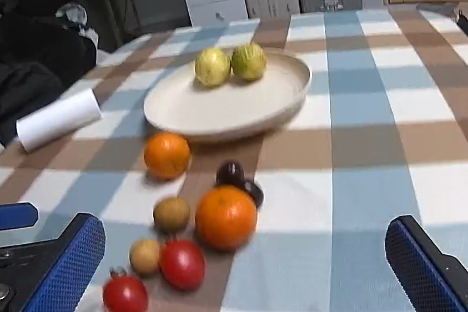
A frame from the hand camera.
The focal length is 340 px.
Which of the smaller red tomato at (181, 261) or the yellow fruit at (212, 63) would a ball rolled straight from the camera at constant speed take longer to hit, if aimed at each in turn? the yellow fruit
Suppose you list the objects from nearest to farthest relative to the camera. Is the smaller red tomato at (181, 261) listed later than the yellow fruit at (212, 63)? no
